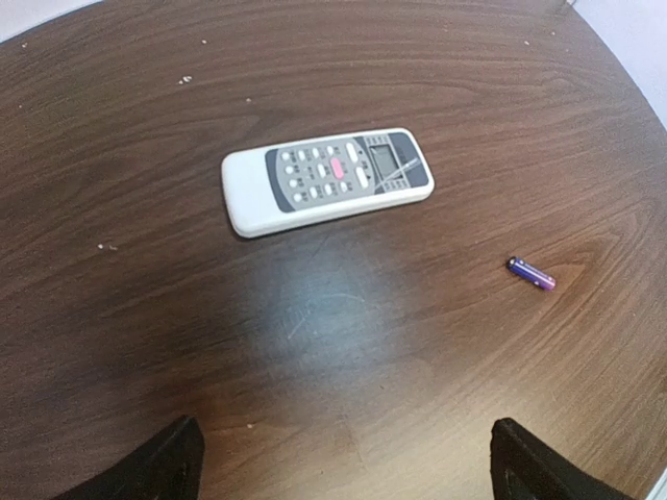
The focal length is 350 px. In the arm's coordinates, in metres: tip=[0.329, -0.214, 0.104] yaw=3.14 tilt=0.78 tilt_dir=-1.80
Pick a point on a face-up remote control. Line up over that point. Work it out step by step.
Face-up remote control: pixel (302, 182)
Going straight down, the gripper lands at: (306, 410)
Offset right in the image ≈ -0.009 m
Offset up in the image ≈ 0.130 m
Image right, in the arm's axes = (cos(yaw), sin(yaw)) = (cos(3.14), sin(3.14)) = (-1.000, 0.002)
Image up, in the arm's axes = (-sin(yaw), cos(yaw)) = (-0.002, -1.000)
Move = offset right × image right + offset up × image up = -0.009 × (-1.000, 0.002) + 0.130 × (-0.002, -1.000) = (0.009, -0.130) m
New position = tip + move = (0.329, -0.214) + (0.009, -0.130) = (0.338, -0.344) m
Length of the move = √(0.009² + (-0.130)²) = 0.130 m
Lined up to begin with (within 0.02 m)? 0.130 ≥ 0.02, so no
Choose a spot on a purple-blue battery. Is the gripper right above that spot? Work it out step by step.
Purple-blue battery: pixel (517, 265)
Going straight down, the gripper lands at: (306, 410)
Offset right in the image ≈ 0.149 m
Offset up in the image ≈ 0.094 m
Image right, in the arm's axes = (cos(yaw), sin(yaw)) = (cos(3.14), sin(3.14)) = (-1.000, 0.002)
Image up, in the arm's axes = (-sin(yaw), cos(yaw)) = (-0.002, -1.000)
Move = offset right × image right + offset up × image up = 0.149 × (-1.000, 0.002) + 0.094 × (-0.002, -1.000) = (-0.149, -0.094) m
New position = tip + move = (0.329, -0.214) + (-0.149, -0.094) = (0.180, -0.308) m
Length of the move = √((-0.149)² + (-0.094)²) = 0.176 m
Lined up (within 0.02 m)? 0.176 ≥ 0.02, so no
